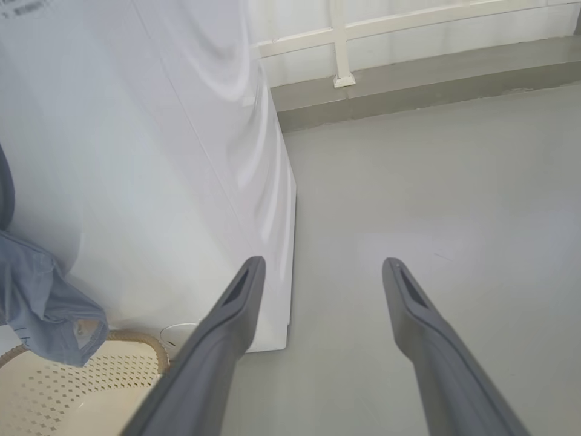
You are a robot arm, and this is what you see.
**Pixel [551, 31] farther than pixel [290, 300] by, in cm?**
roughly 36.3 centimeters

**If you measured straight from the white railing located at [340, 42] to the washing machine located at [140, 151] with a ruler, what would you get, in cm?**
roughly 81.9 centimeters

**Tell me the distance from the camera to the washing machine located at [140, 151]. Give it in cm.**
roughly 20.6 centimeters

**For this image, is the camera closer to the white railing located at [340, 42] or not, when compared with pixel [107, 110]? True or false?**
false

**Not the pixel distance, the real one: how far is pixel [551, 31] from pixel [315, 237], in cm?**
roughly 105.8 centimeters

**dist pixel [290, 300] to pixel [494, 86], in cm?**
roughly 86.1 centimeters

